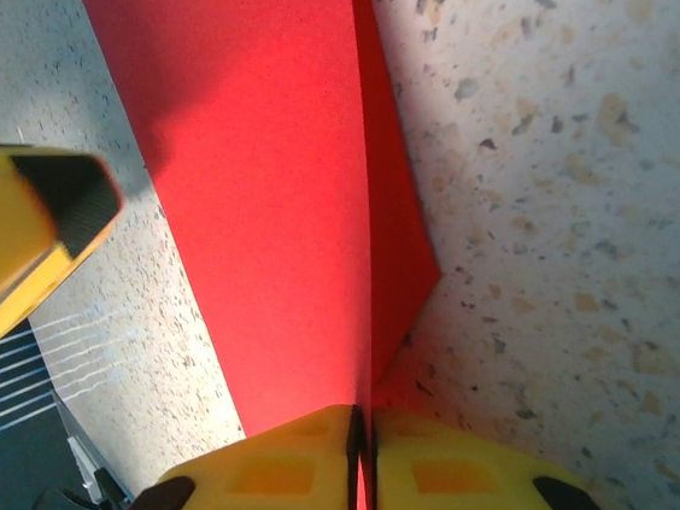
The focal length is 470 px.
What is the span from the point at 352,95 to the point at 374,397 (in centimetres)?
6.2

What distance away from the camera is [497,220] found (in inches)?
2.64

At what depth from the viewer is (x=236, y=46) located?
0.097 metres

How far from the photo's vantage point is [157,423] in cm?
25.9

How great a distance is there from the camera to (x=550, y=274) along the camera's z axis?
0.064 metres

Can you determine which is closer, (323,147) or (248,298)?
(323,147)

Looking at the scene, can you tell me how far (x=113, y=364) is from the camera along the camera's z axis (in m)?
0.295

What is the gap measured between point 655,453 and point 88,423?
1.739 feet

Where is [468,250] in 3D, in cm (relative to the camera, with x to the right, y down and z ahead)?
(2.0, -0.1, 7.2)

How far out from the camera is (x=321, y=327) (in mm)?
107

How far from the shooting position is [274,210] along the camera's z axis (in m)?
0.106

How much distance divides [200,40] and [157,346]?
148 millimetres

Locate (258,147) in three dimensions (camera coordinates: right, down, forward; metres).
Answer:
(-0.018, -0.023, 0.103)

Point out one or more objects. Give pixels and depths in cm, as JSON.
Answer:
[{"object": "paper", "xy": [268, 139], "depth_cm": 9.9}]

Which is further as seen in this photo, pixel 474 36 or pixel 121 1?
pixel 121 1

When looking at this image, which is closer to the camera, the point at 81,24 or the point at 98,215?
the point at 98,215

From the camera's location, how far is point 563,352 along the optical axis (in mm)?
66

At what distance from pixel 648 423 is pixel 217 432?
0.534ft
